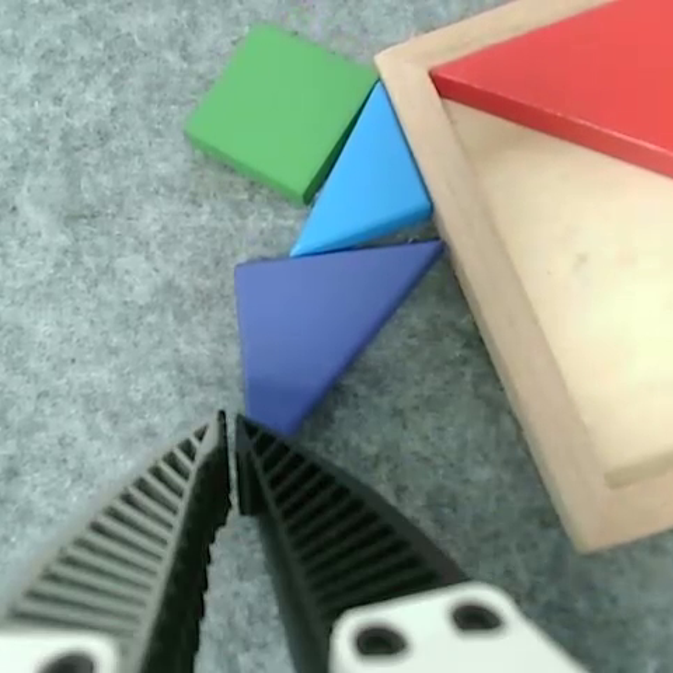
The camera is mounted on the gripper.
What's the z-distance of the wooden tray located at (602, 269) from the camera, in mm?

139

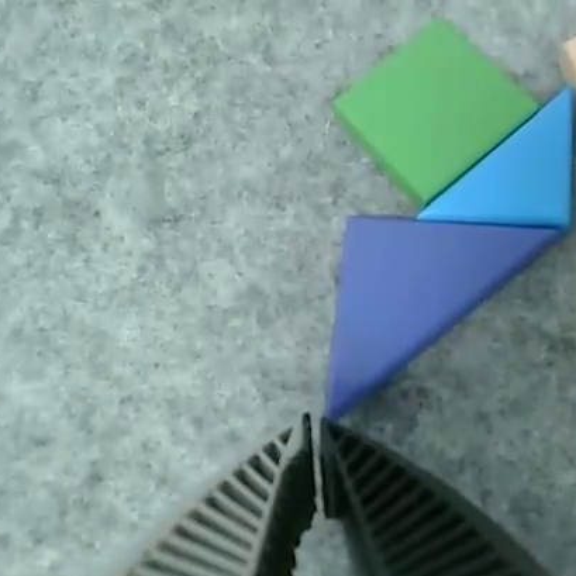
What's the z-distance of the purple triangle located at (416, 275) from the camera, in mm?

140

